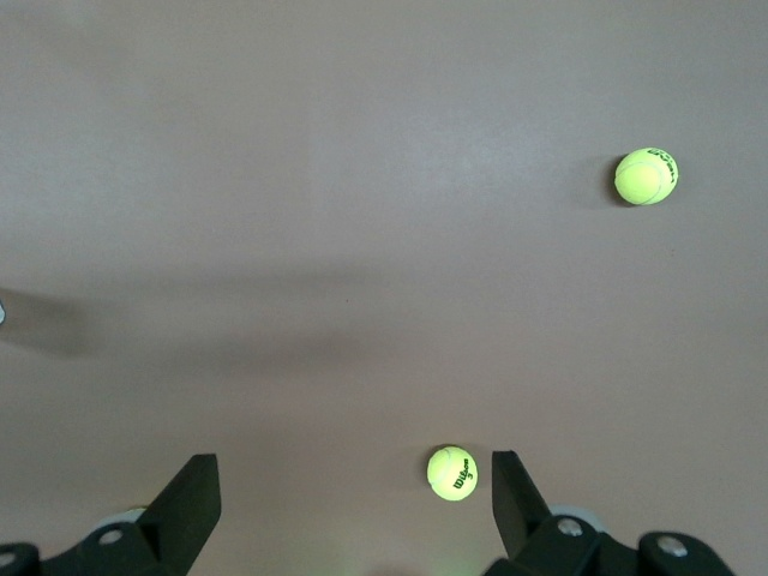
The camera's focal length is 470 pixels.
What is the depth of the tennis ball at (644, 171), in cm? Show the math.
Physical size ~ 6.4 cm
Opposite edges: (639, 150), (653, 203)
Size in pixels = sqrt((653 - 639)**2 + (203 - 150)**2) = 55 px
Distance = focal length * physical size / size in pixels = 470 * 6.4 / 55 = 54.7 cm
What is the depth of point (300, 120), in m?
0.59
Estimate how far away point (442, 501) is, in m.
0.68
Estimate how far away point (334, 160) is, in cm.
59.6
